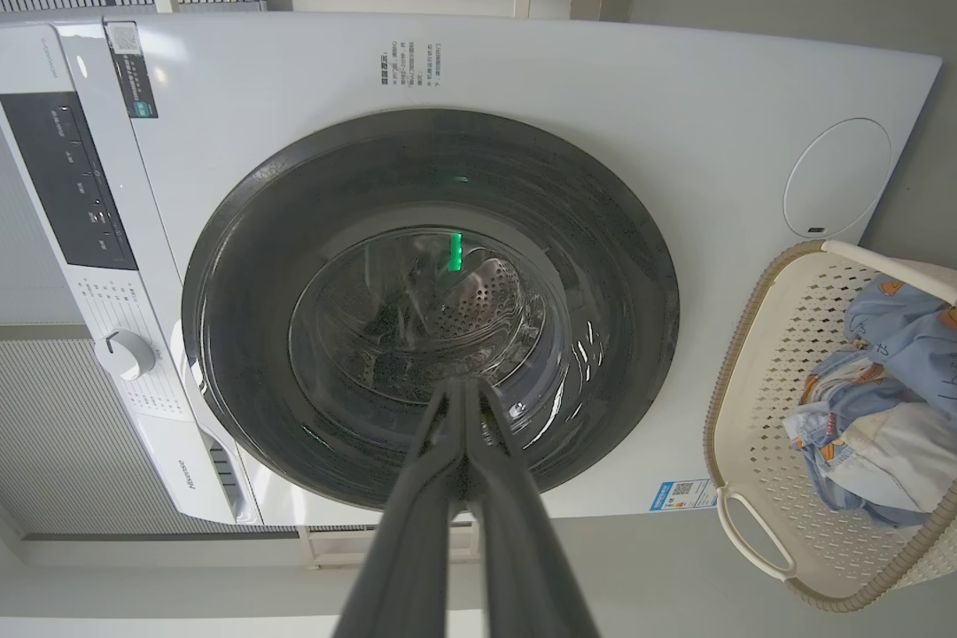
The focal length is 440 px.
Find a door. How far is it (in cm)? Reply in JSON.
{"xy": [620, 267], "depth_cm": 40.0}
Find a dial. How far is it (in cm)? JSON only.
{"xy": [127, 352], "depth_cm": 44.2}
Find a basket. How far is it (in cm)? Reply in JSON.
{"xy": [780, 354], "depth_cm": 46.1}
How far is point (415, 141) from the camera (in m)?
0.333
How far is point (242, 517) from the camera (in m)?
0.619
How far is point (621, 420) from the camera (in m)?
0.507
